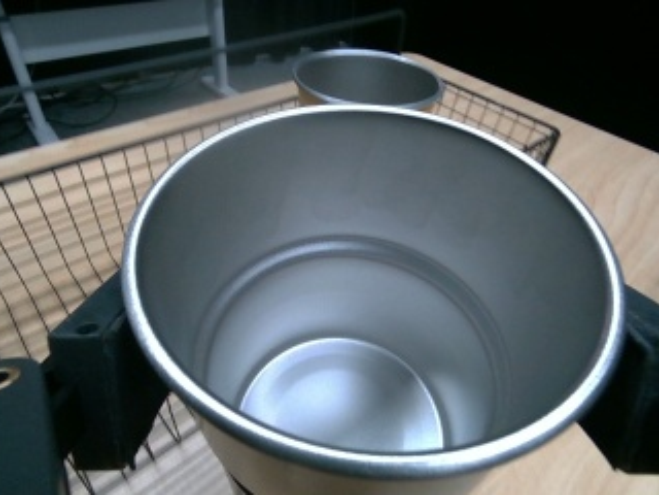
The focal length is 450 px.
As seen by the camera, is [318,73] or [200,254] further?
[318,73]

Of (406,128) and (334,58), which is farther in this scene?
(334,58)

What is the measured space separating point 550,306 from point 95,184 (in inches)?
13.88

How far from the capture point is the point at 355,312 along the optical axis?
0.399 feet

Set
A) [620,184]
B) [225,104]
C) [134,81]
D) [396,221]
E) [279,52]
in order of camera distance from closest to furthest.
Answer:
1. [396,221]
2. [620,184]
3. [225,104]
4. [134,81]
5. [279,52]

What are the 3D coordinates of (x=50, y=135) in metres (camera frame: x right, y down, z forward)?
(-0.998, -0.402, 1.541)

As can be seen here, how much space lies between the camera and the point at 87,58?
6.098 feet

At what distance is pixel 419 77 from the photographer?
275 mm

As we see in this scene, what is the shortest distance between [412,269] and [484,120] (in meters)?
0.435

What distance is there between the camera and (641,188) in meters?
0.414

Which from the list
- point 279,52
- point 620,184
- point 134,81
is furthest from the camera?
point 279,52

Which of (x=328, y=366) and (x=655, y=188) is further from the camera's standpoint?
(x=655, y=188)

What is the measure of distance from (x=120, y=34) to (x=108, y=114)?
31.1cm

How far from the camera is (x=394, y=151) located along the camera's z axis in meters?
0.093

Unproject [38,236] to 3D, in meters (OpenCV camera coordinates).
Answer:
(-0.201, -0.008, 0.297)

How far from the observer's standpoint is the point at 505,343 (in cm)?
9.0

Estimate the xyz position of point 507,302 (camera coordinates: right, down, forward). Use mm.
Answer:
(35, 11, 90)

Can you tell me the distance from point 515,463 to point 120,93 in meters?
2.067

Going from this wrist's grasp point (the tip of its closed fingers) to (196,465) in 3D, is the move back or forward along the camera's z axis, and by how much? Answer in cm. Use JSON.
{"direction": "forward", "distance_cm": 8.6}

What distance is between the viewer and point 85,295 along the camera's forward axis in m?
0.261

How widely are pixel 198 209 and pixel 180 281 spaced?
14 mm

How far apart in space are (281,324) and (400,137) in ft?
0.184

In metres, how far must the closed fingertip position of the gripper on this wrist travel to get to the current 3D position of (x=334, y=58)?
0.211

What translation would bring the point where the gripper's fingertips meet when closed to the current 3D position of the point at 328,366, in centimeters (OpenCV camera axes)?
(-0.4, 2.5, 0.8)

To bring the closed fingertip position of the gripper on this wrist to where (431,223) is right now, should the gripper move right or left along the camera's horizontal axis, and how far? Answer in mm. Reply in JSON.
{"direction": "right", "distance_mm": 18}

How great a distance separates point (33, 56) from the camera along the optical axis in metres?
1.441

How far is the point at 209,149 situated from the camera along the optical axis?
0.079 m
